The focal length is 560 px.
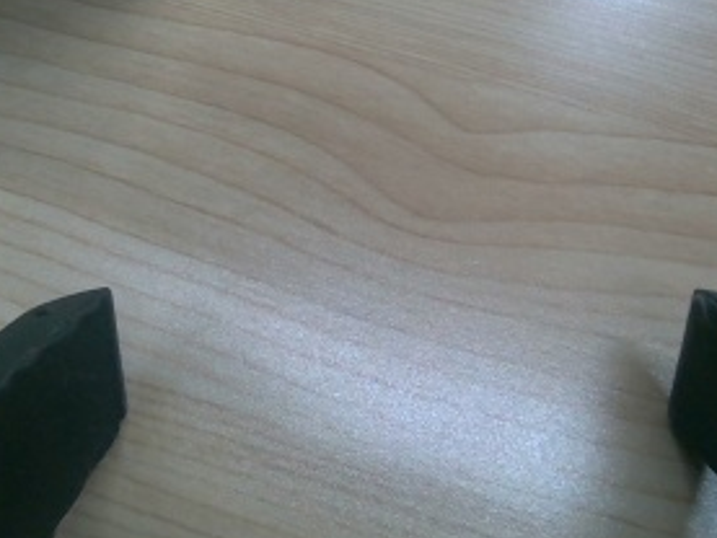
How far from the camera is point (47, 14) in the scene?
0.464 ft

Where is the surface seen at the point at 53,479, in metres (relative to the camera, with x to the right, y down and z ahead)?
(-0.034, 0.024, 0.061)

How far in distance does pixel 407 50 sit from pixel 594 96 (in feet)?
0.148

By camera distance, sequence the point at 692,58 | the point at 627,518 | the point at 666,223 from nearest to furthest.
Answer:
1. the point at 627,518
2. the point at 666,223
3. the point at 692,58

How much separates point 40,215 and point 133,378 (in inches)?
1.66

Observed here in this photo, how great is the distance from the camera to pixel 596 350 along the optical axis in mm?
105

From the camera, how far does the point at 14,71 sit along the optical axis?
5.21 inches

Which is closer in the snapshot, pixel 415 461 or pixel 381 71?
pixel 415 461

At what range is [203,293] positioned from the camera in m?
0.108

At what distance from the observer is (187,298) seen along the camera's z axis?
108 millimetres

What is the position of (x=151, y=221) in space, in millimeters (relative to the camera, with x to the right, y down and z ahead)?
(-43, -10, 115)

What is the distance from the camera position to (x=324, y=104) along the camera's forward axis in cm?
12.9

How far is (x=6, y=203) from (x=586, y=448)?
4.86 inches

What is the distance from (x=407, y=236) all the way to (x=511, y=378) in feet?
0.112

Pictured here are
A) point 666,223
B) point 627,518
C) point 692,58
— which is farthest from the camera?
point 692,58

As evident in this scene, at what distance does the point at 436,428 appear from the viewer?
0.323 feet

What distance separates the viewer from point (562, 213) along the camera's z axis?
0.118 metres

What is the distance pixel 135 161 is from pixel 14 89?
1.51 inches

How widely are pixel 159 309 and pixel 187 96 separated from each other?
0.173 ft

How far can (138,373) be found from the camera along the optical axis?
10.1 centimetres

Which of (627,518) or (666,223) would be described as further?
(666,223)

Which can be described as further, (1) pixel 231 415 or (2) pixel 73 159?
(2) pixel 73 159

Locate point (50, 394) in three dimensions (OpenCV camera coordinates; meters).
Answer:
(-0.034, 0.014, 0.061)
